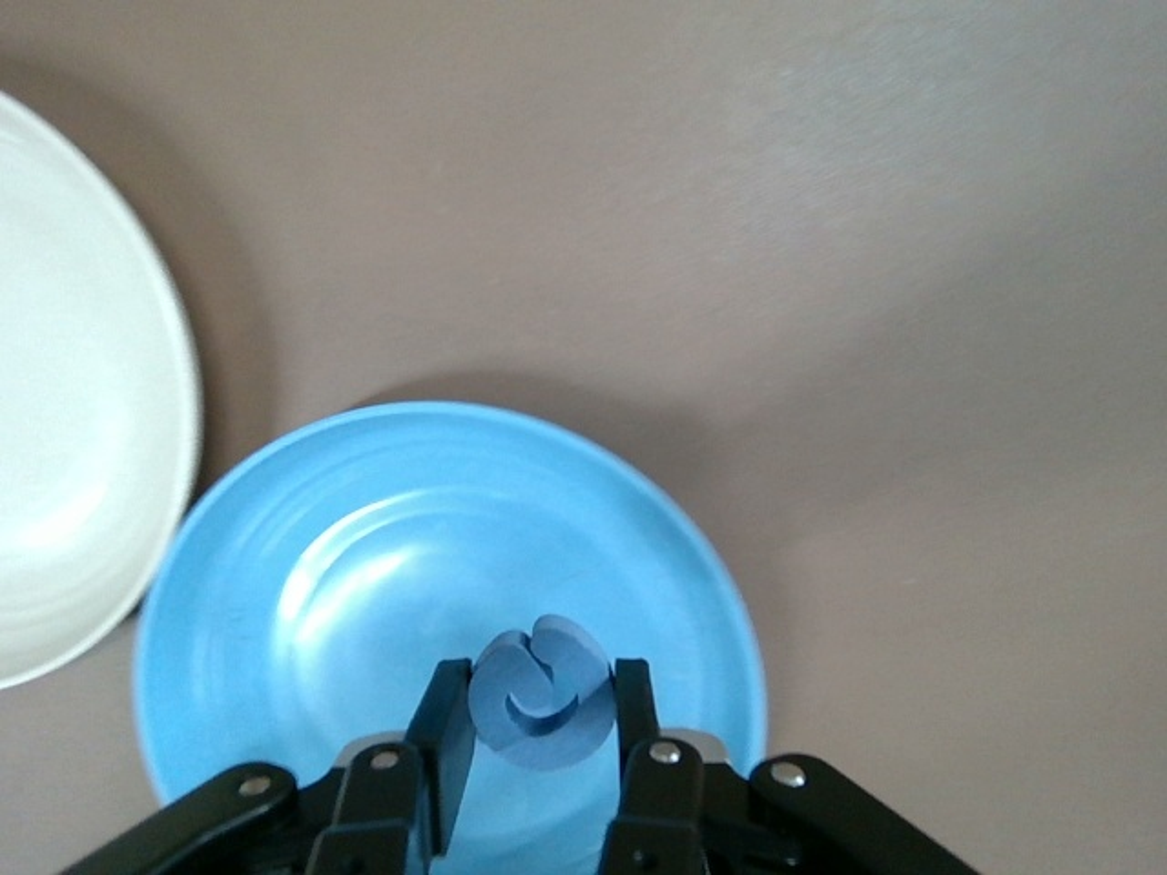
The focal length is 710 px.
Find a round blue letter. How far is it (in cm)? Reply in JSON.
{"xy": [540, 693], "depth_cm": 14.3}
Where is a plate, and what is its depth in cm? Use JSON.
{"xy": [365, 584], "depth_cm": 24.0}
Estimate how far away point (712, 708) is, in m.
0.230
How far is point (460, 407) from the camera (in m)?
0.203
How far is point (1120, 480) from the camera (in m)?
0.222
